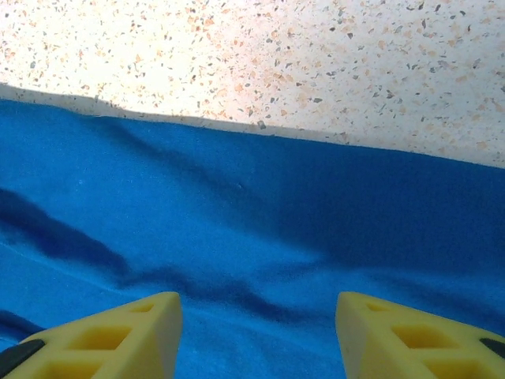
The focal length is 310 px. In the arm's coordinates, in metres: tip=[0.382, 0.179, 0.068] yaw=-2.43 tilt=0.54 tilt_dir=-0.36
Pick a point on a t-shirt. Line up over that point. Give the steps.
T-shirt: at (252, 221)
Where the gripper would land: (288, 268)
Error right in the picture ≈ -0.016 m
Error up in the picture ≈ 0.022 m
Picture right, in the arm's axes = (cos(yaw), sin(yaw)) = (cos(-2.43), sin(-2.43)) = (-0.757, -0.653)
Picture up, in the arm's axes = (-sin(yaw), cos(yaw)) = (0.653, -0.757)
Move = error right × picture right + error up × picture up = -0.016 × (-0.757, -0.653) + 0.022 × (0.653, -0.757) = (0.026, -0.006) m
Goal = tip + move = (0.382, 0.179) + (0.026, -0.006) = (0.408, 0.173) m
Distance to move = √(0.026² + (-0.006)²) = 0.027 m
Lined up already (within 0.02 m)? 0.027 ≥ 0.02, so no
